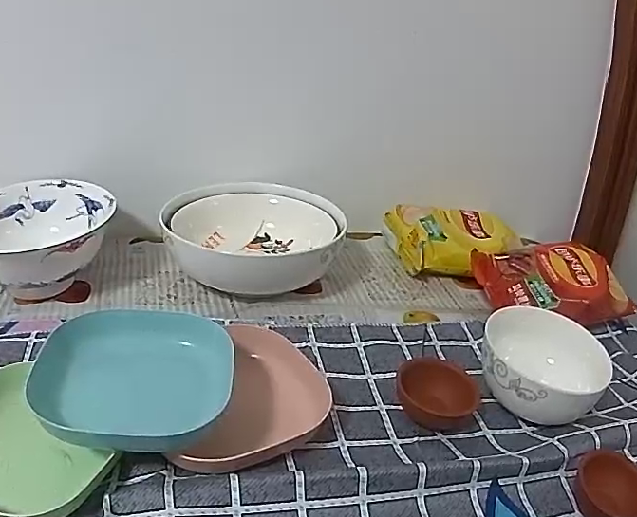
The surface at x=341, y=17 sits 656 mm from the camera.
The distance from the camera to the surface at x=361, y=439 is 434 mm.
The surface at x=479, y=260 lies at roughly 635 mm from the camera.
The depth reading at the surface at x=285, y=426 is 421 mm.
